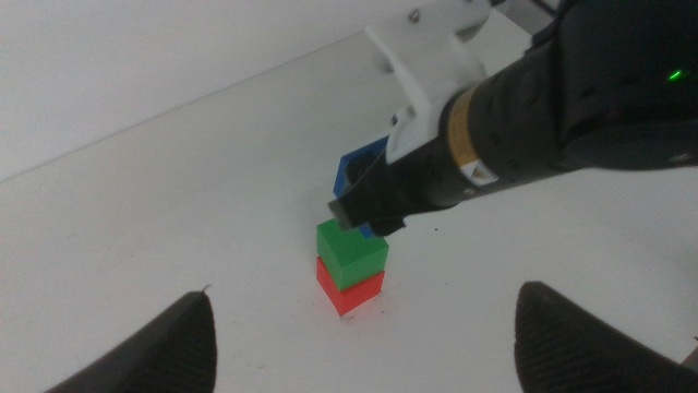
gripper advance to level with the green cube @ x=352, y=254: 11.1 inches
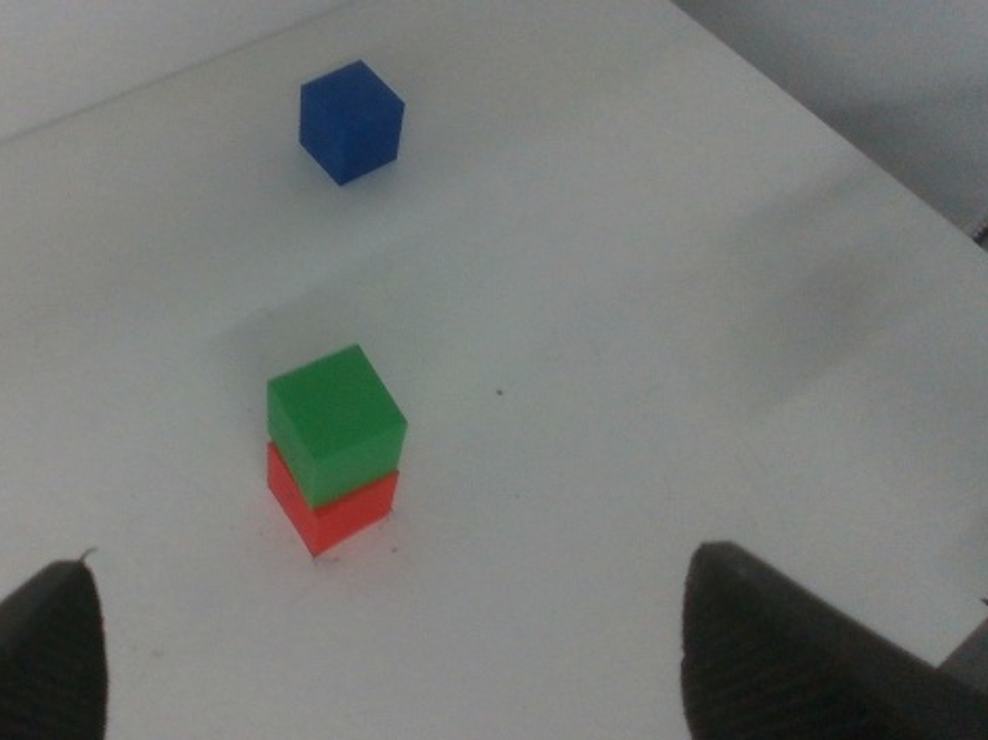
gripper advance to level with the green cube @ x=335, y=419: 11.7 inches
